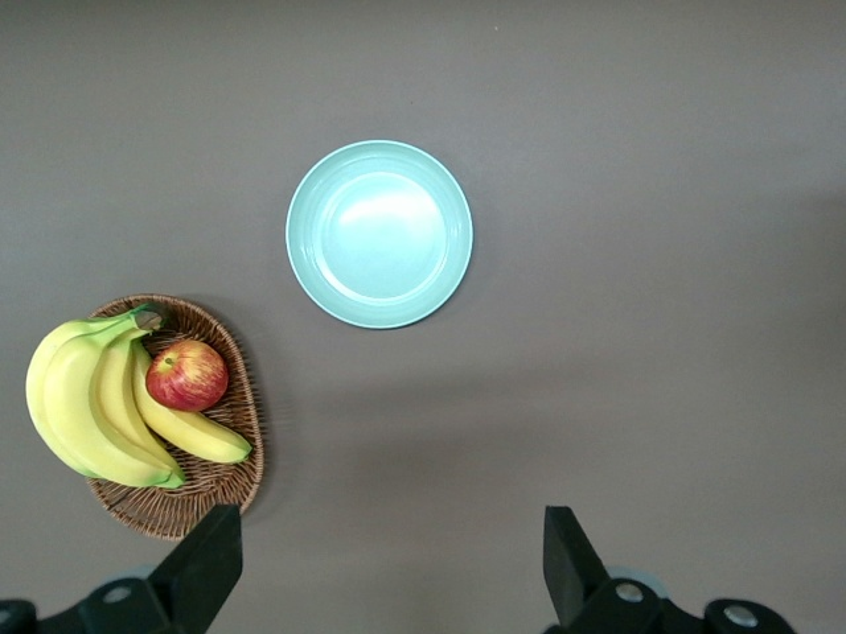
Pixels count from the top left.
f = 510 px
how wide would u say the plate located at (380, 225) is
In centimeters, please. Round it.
20 cm

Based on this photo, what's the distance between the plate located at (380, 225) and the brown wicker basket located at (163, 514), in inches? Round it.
16 in

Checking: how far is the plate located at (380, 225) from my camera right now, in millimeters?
560 mm

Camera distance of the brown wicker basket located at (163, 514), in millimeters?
592 mm

